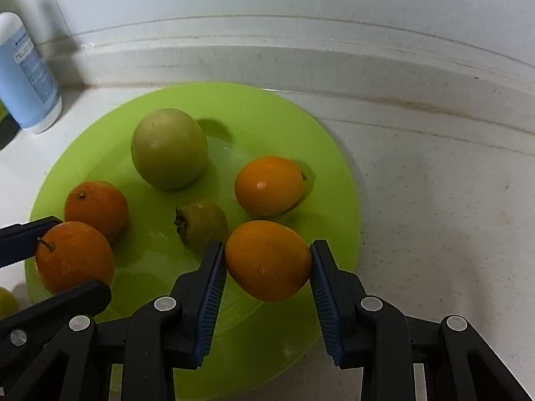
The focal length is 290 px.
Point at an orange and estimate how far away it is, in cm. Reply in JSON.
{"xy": [267, 257], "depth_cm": 10.3}
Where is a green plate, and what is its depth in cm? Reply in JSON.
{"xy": [258, 339], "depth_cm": 12.2}
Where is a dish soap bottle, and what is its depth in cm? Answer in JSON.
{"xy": [38, 107], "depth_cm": 22.8}
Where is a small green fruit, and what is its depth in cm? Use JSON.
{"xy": [200, 221], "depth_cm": 14.5}
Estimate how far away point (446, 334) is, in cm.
6.0
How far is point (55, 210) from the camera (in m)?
0.17
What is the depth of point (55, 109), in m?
0.25
